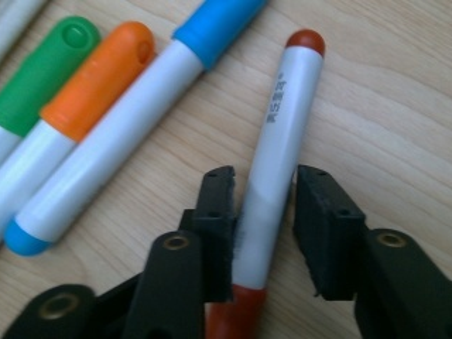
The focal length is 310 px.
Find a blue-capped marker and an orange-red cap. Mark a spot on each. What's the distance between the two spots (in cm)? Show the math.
Blue-capped marker: at (206, 34), depth ≈ 10.5 cm
Orange-red cap: at (120, 57), depth ≈ 10.5 cm
Offset in the image plane ≈ 3.1 cm
Depth offset = 10.5 − 10.5 = 0.0 cm
Straight-line distance = √(offset in the image plane² + depth offset²) = √(3.1² + 0.0²) = 3.1 cm
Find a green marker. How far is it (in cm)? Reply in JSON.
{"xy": [54, 60], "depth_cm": 10.5}
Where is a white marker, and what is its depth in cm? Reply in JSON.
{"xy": [233, 318], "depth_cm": 8.1}
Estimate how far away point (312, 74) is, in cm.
10.6
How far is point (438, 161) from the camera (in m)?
0.112
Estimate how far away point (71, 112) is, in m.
0.102
